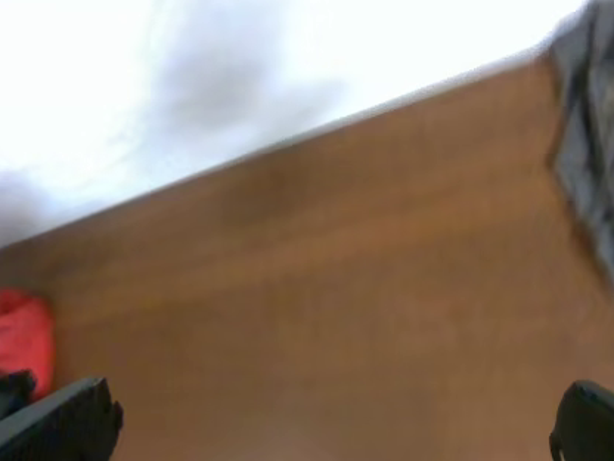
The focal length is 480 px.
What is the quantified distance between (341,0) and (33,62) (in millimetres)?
248

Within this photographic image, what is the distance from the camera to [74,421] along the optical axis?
0.085 meters

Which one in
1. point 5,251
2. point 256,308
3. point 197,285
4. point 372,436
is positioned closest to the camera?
point 372,436

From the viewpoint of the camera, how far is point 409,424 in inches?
16.17

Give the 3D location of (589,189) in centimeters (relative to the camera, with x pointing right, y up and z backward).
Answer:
(22.1, 3.2, -36.0)

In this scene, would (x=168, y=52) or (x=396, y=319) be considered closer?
(x=168, y=52)

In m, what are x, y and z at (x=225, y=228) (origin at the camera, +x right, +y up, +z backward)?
(-0.094, 0.003, -0.563)

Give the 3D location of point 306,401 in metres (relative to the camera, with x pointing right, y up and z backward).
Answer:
(0.000, -0.165, -0.464)

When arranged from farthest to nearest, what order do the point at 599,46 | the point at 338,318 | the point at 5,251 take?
the point at 5,251 > the point at 338,318 > the point at 599,46

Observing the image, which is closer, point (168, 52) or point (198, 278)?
point (168, 52)

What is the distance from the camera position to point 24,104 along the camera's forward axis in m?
0.438

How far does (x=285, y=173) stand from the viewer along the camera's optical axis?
0.536m

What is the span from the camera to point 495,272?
402 millimetres

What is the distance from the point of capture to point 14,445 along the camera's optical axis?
70mm

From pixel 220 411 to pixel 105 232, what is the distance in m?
0.305

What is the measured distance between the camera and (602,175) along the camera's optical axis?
0.350m

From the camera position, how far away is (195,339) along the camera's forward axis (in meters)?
0.549

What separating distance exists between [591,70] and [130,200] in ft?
1.812

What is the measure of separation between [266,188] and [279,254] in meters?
0.081

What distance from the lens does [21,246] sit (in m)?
0.760

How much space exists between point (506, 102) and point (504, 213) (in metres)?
0.105

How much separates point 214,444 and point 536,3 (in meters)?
0.515

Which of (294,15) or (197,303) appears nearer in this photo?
(294,15)
